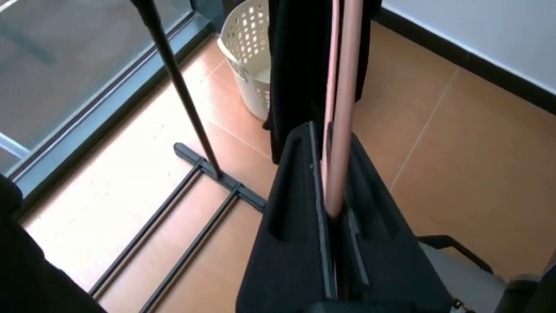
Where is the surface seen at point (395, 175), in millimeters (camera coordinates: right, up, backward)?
(434, -71, -1253)

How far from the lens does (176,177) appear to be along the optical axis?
122.6 cm

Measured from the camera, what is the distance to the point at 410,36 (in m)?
1.504

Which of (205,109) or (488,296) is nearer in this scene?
(488,296)

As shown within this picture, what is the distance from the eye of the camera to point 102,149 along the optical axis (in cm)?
128.0

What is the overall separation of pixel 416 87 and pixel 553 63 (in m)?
0.483

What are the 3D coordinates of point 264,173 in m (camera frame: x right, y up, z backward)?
(-0.047, -0.060, -1.229)

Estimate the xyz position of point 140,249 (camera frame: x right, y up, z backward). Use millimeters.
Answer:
(-437, -296, -1123)

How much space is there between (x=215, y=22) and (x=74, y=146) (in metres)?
0.712

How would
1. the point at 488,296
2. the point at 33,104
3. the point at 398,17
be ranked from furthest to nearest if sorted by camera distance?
the point at 398,17, the point at 33,104, the point at 488,296

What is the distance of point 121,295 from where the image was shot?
1.068 meters

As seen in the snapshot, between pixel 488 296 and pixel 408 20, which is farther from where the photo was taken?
pixel 408 20

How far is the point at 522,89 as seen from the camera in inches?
52.67

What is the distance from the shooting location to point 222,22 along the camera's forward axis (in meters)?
1.396

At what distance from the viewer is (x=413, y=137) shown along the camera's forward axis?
1316mm

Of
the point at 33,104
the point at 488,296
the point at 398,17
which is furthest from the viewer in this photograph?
the point at 398,17

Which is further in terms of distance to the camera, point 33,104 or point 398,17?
point 398,17

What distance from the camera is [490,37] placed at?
1.280 meters

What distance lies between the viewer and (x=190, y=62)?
1.445 m

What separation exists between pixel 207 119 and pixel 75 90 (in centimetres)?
44.9

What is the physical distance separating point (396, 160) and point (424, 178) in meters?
0.119

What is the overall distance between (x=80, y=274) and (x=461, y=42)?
1631 millimetres

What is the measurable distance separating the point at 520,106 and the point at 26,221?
1895 millimetres
